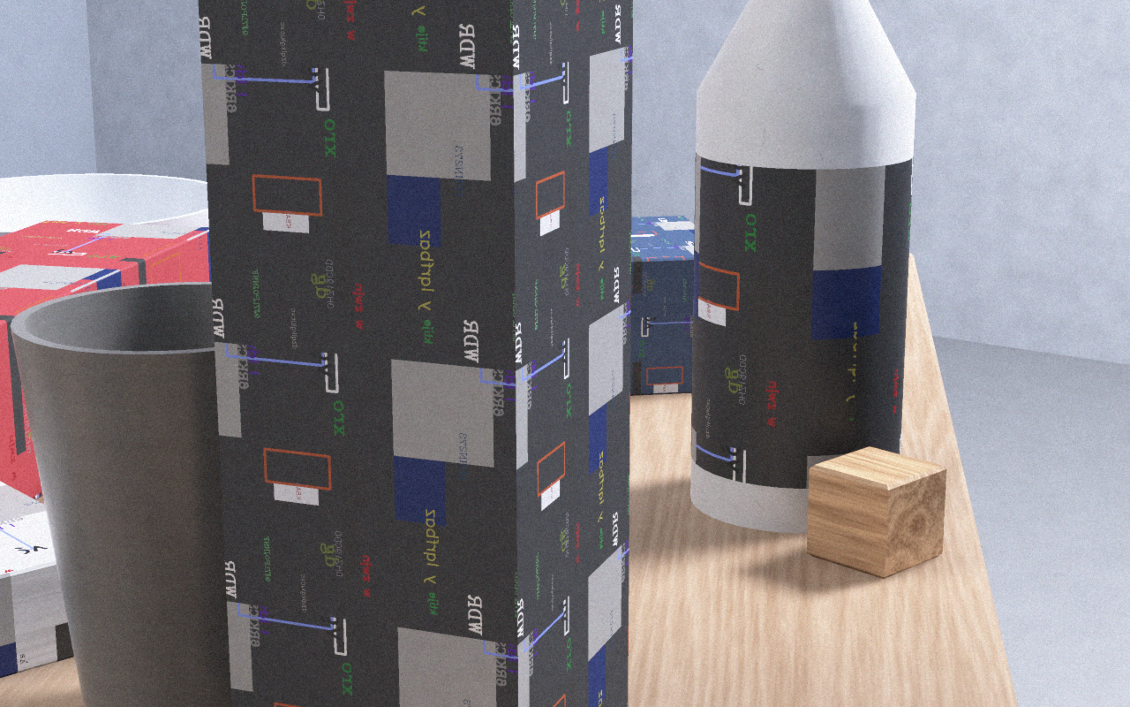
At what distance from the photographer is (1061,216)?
11.589 ft

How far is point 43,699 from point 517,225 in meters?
0.210

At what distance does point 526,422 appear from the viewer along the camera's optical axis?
1.245 ft

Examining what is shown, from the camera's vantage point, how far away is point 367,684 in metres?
0.401

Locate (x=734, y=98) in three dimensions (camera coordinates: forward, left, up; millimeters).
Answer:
(589, -52, 78)

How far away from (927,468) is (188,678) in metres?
0.241

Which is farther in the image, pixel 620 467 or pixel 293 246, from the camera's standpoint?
pixel 620 467

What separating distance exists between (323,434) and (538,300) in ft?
0.173

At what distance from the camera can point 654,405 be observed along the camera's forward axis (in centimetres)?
75.9

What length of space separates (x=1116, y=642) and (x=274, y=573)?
2009 millimetres

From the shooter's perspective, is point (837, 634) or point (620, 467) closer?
point (620, 467)

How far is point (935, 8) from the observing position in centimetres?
359.3

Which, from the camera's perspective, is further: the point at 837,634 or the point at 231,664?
the point at 837,634

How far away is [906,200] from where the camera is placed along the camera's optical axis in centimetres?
60.5

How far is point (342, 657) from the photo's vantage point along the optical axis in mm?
402

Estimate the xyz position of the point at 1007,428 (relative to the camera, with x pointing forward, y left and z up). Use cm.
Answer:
(311.9, -72.1, -12.2)

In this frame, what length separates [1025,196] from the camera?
3565 mm
